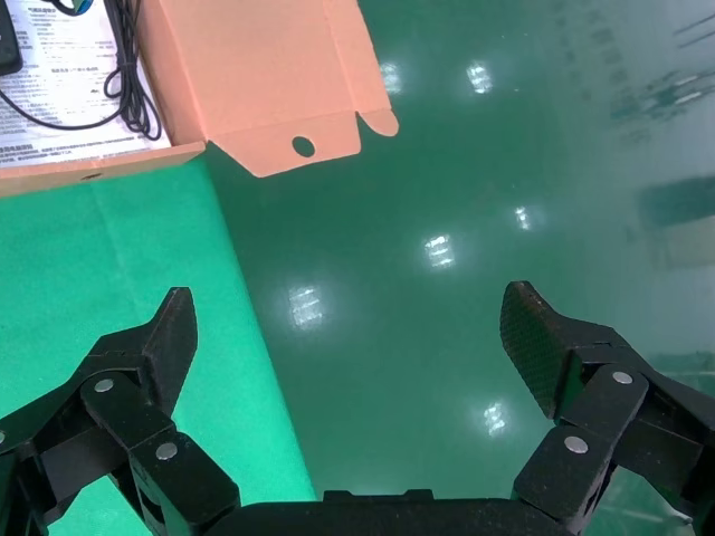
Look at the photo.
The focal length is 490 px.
Query: Figure out whether point <416, 331> or point <533, 363> is nearer the camera.
Result: Point <533, 363>.
Query: Could you estimate how far point <351, 319> is from the camera? [cm] Roughly is fine. Write numbers in words.
Result: Fifty-five centimetres.
Query: What distance separates point <151, 374> from the camera? [cm] Roughly is fine. Write numbers in words.
Result: Eleven centimetres.
Query: Which one is more distant from the lens: point <385, 411> or point <689, 410>?
Result: Point <385, 411>.
Query: how far away is point <381, 318> from the camera in this shot
[cm] Roughly is fine. Write numbers in words.
Result: Fifty-nine centimetres.
